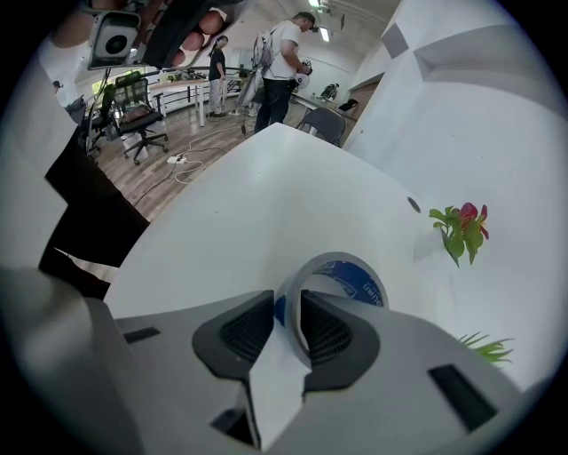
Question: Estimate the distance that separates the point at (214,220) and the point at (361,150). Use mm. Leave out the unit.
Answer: 1137

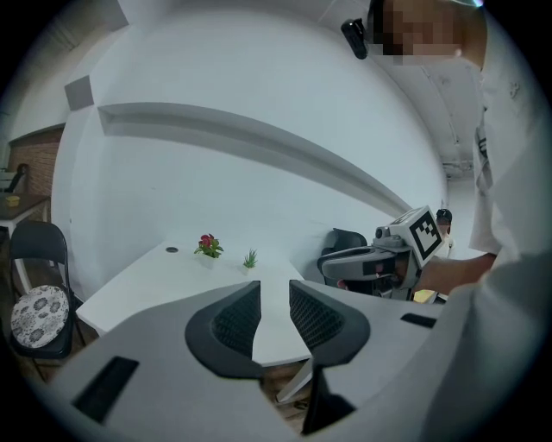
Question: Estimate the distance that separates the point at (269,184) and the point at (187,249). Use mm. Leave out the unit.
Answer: 591

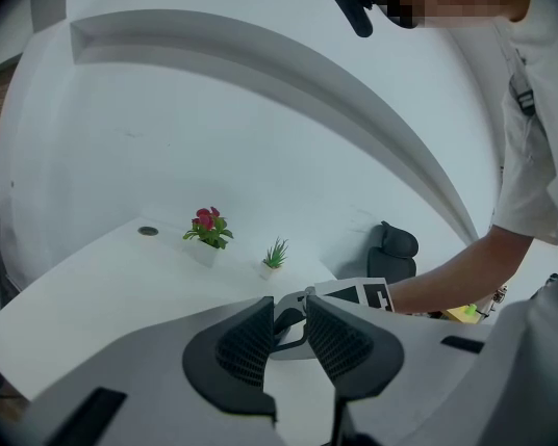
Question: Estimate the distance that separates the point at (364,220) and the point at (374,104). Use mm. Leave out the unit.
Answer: 539

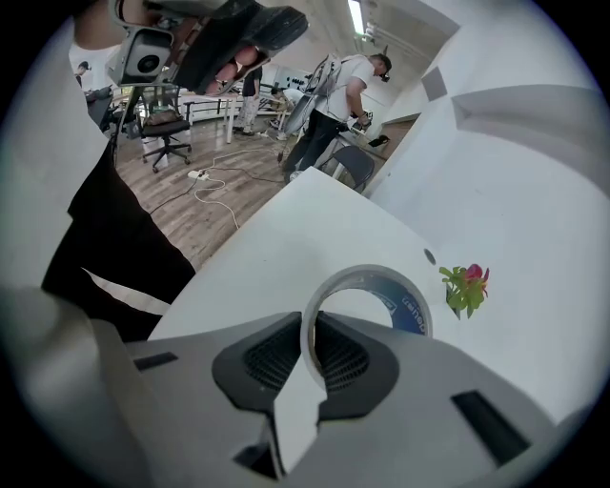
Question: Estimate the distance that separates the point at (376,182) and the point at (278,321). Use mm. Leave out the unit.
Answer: 1285

